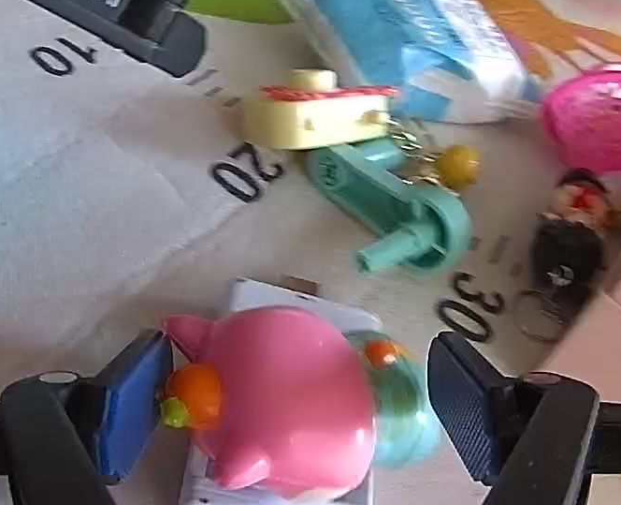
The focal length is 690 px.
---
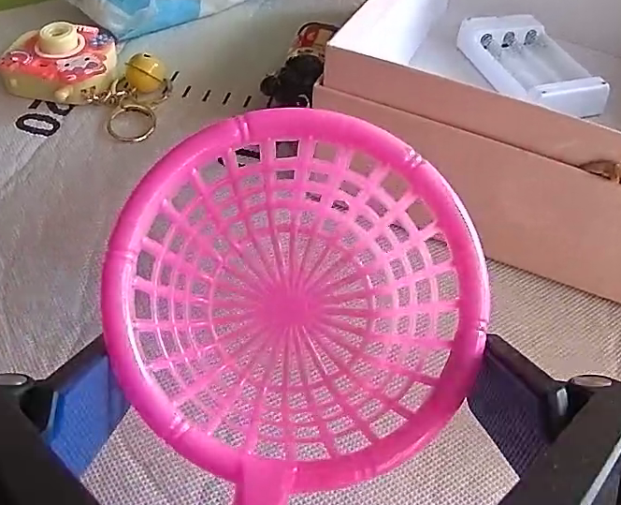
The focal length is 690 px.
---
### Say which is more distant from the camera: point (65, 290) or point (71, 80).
point (71, 80)

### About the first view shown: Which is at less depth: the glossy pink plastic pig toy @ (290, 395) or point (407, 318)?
glossy pink plastic pig toy @ (290, 395)

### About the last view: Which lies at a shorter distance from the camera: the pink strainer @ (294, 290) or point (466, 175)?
pink strainer @ (294, 290)

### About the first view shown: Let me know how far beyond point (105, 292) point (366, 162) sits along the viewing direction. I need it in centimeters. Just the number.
4.9

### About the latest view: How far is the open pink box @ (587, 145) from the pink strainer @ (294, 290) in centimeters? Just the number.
12.6

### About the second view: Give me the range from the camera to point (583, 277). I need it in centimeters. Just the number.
24.2

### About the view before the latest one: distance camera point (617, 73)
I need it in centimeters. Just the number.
29.7

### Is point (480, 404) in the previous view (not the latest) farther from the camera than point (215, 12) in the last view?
nope

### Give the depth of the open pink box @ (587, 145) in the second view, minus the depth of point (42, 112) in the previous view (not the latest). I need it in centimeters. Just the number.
-4.9

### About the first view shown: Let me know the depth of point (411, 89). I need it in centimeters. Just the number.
30.9

